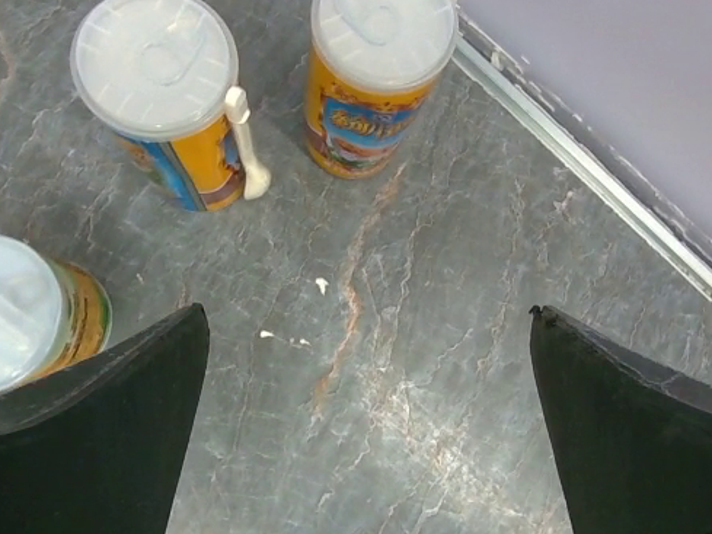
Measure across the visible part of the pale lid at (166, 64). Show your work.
True span: about 6.4 cm
Opposite edges: (72, 64), (236, 64)
Apparent span = 236 - 72 = 164 px
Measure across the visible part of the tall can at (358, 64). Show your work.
True span: about 6.0 cm
Opposite edges: (309, 61), (440, 71)
Apparent span = sqrt((440 - 309)^2 + (71 - 61)^2) = 131 px
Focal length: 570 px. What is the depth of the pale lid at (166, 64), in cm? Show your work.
Depth = focal length * true span / apparent span = 570 * 6.4 / 164 = 22.2 cm
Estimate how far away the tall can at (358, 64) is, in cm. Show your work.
Depth = focal length * true span / apparent span = 570 * 6.0 / 131 = 26.1 cm
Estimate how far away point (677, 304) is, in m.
0.408
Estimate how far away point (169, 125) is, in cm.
22.9
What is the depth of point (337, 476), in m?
0.354
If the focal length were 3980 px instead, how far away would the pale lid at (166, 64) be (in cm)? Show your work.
Depth = focal length * true span / apparent span = 3980 * 6.4 / 164 = 155.3 cm
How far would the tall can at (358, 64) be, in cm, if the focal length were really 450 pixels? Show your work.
Depth = focal length * true span / apparent span = 450 * 6.0 / 131 = 20.6 cm
